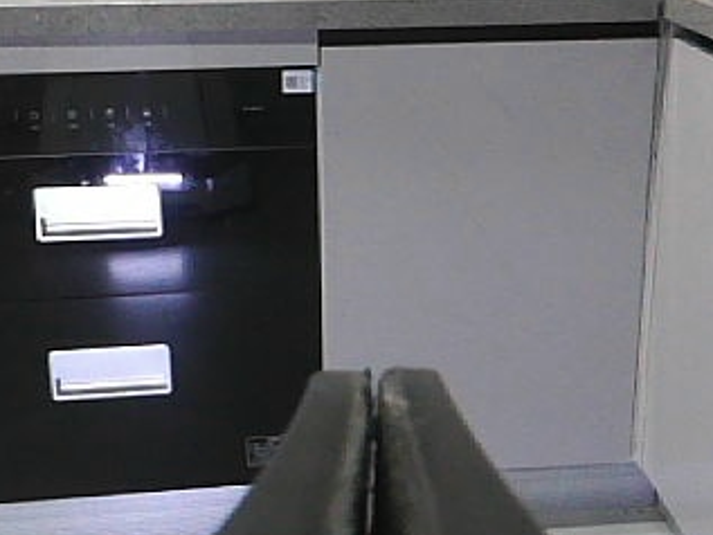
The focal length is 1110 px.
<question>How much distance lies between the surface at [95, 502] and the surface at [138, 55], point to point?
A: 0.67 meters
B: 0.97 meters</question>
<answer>A: 0.67 meters</answer>
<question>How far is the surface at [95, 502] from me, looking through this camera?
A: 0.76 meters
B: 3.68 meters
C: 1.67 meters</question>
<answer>C: 1.67 meters</answer>
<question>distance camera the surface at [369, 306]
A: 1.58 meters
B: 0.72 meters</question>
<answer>A: 1.58 meters</answer>
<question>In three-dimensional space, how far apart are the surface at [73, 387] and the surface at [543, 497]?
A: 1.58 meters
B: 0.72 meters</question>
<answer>B: 0.72 meters</answer>
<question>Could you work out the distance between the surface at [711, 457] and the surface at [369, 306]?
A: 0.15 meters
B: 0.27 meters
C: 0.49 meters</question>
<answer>C: 0.49 meters</answer>
